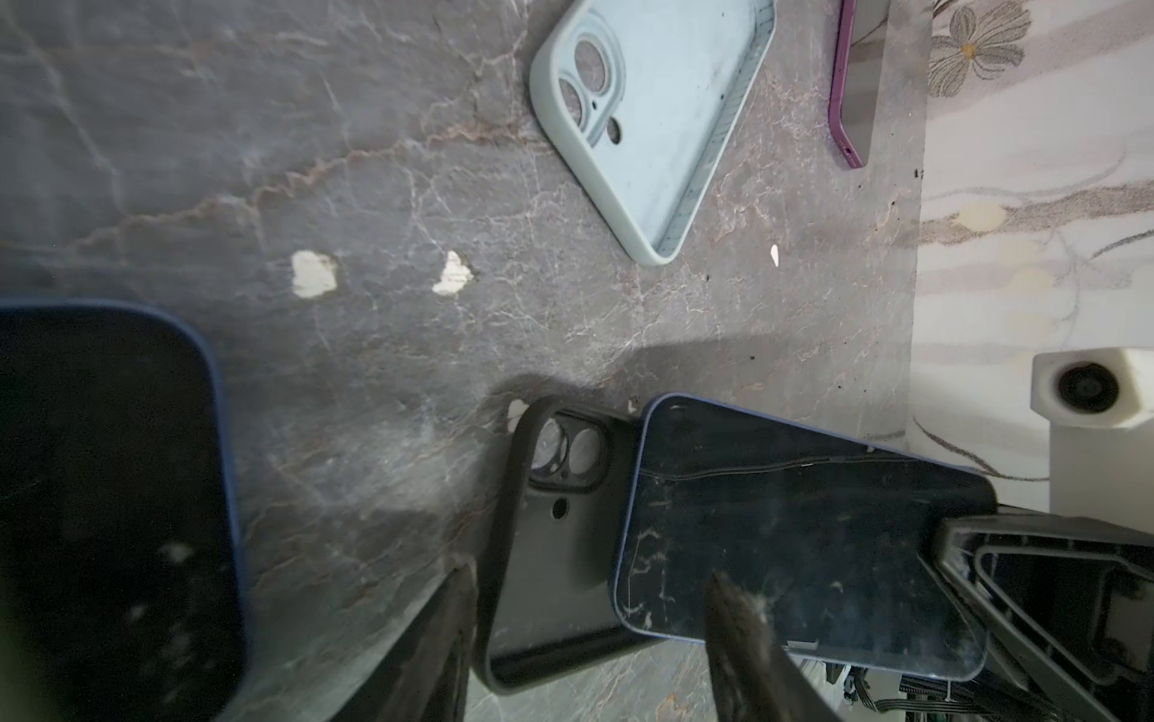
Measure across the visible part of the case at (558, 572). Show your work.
Actual span ≈ 8.1 cm
Opposite edges: (547, 396), (565, 675)
Apparent span = √((565 − 547)² + (675 − 396)²) = 280 px
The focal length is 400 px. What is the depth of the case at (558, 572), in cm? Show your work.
Distance from the camera = focal length × actual span / apparent span = 400 × 8.1 / 280 = 11.6 cm
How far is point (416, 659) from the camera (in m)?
0.067
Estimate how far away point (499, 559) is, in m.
0.111
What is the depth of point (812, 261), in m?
0.266
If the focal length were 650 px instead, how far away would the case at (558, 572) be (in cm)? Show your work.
Distance from the camera = focal length × actual span / apparent span = 650 × 8.1 / 280 = 18.8 cm
